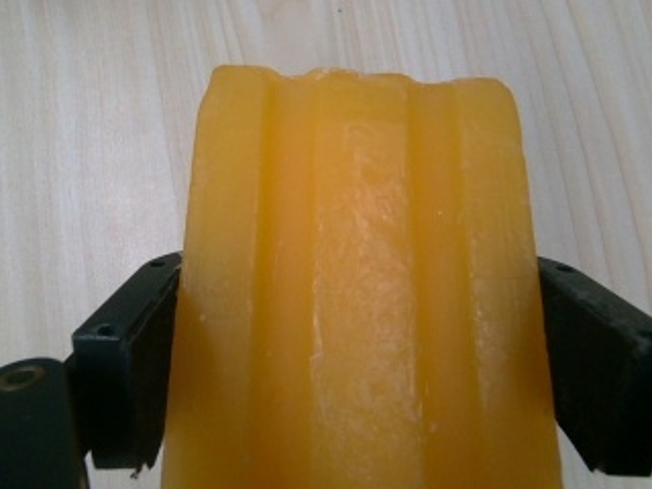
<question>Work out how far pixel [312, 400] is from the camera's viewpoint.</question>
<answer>0.074 meters</answer>
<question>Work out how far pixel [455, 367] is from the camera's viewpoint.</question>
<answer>0.075 meters</answer>
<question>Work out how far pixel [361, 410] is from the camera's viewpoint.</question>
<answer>0.073 meters</answer>
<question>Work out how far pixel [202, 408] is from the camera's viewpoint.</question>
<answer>0.073 meters</answer>
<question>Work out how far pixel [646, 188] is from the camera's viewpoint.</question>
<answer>0.185 meters</answer>
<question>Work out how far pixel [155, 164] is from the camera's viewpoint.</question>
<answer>0.180 meters</answer>
